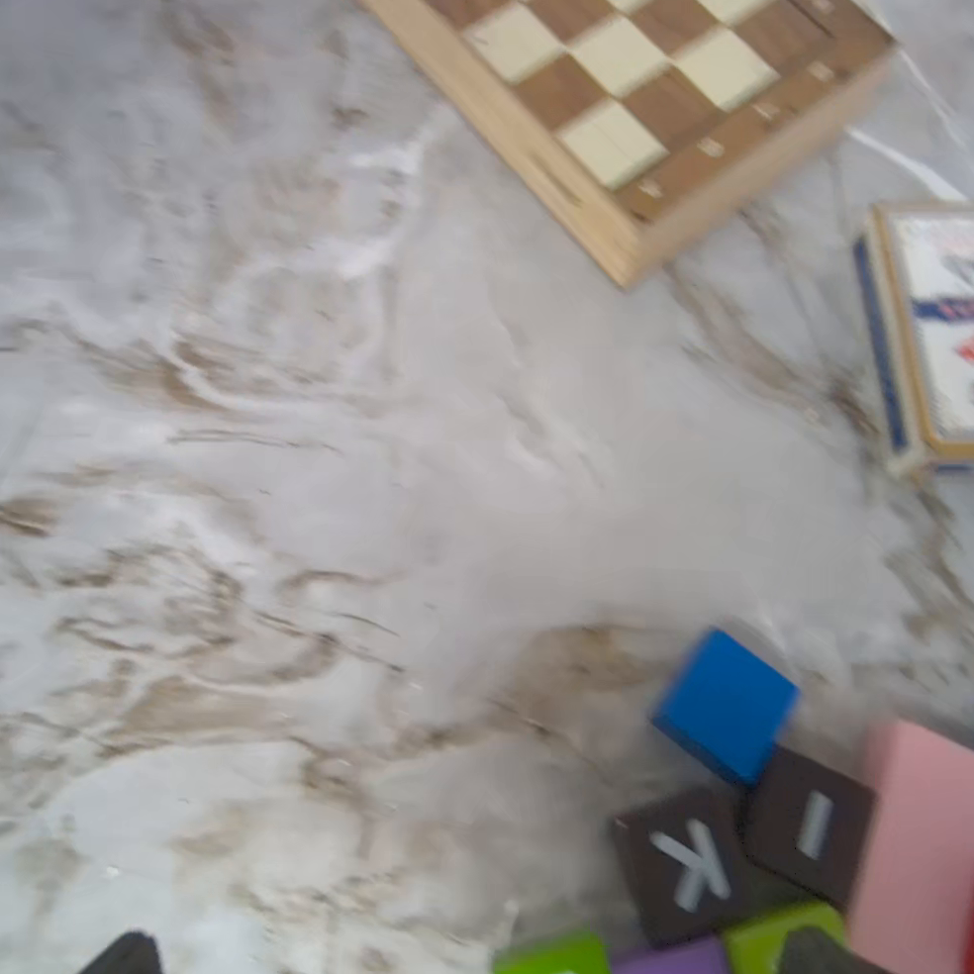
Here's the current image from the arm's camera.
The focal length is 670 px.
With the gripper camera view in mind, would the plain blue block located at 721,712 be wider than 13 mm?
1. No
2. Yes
2
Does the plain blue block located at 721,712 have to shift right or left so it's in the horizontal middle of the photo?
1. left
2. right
1
